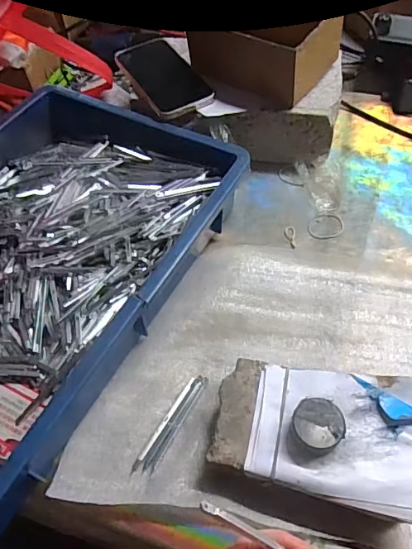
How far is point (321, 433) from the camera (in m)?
0.341
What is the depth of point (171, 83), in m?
0.567
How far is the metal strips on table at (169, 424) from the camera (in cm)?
40.8
